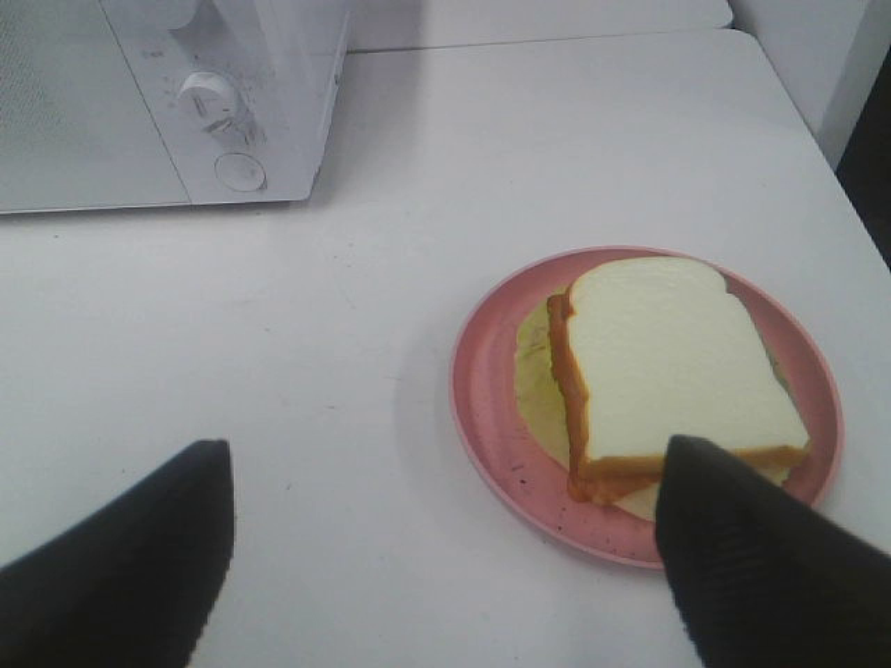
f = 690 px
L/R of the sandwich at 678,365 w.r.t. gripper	right
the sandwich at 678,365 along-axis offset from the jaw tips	23 cm
